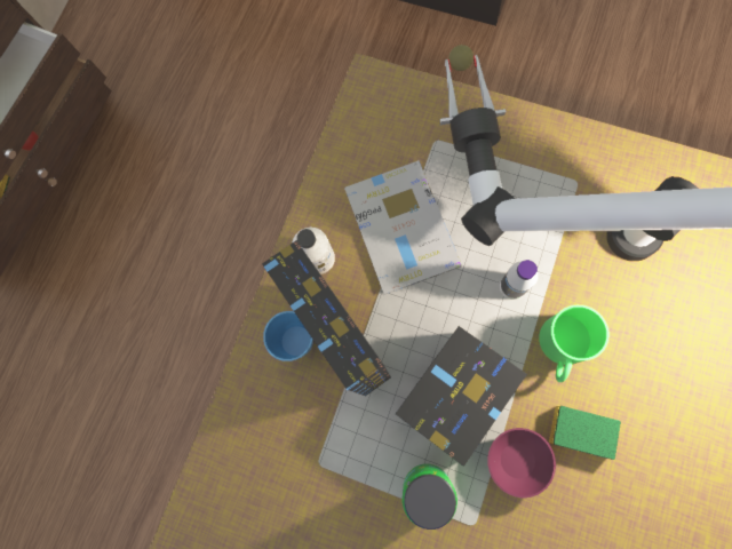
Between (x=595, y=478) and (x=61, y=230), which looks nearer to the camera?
(x=595, y=478)

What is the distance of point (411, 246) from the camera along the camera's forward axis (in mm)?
1033

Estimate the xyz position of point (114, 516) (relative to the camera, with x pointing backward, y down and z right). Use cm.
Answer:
(-169.3, 72.1, -74.8)

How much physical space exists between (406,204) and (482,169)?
0.174m

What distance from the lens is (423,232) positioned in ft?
3.402

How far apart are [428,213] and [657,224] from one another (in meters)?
0.400

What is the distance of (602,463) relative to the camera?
0.934 metres

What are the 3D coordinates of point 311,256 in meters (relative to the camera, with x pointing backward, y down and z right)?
(-0.951, -0.030, -0.091)

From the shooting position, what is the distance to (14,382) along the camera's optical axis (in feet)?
5.949

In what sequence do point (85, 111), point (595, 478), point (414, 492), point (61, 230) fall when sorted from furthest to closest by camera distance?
point (61, 230) > point (85, 111) > point (595, 478) > point (414, 492)

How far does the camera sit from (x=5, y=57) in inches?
66.82

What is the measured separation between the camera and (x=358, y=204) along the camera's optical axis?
105.9cm

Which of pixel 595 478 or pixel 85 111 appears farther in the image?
pixel 85 111

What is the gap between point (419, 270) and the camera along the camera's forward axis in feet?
3.350

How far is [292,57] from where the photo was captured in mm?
2015

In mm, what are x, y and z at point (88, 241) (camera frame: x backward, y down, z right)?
(-1908, -109, -932)

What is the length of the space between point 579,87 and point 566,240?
110.3 cm

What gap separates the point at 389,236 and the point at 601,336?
397 mm

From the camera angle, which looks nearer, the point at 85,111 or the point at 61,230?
the point at 85,111

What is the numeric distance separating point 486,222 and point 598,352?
268 millimetres

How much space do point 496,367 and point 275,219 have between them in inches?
45.31

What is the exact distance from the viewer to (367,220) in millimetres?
1051

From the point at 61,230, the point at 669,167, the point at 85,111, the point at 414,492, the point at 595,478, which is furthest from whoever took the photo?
the point at 61,230
